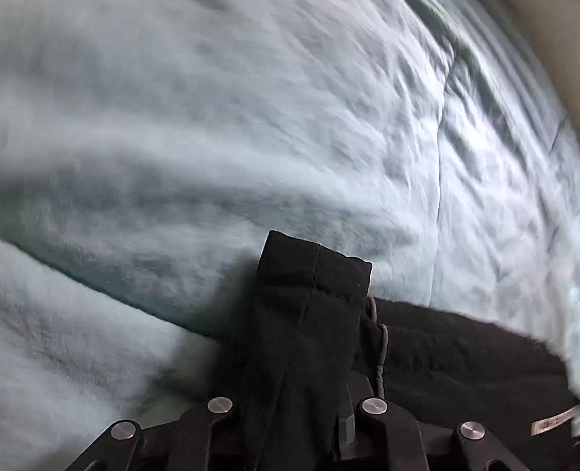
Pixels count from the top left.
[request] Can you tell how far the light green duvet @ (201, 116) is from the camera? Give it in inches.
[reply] 4.5
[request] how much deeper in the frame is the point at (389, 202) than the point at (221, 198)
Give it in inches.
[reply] 2.1
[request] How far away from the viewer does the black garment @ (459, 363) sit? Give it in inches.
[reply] 6.2
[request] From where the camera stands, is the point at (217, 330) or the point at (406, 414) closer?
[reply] point at (406, 414)
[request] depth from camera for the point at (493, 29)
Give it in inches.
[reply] 13.0
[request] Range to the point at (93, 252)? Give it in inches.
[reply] 3.5
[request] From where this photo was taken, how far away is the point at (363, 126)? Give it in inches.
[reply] 6.6
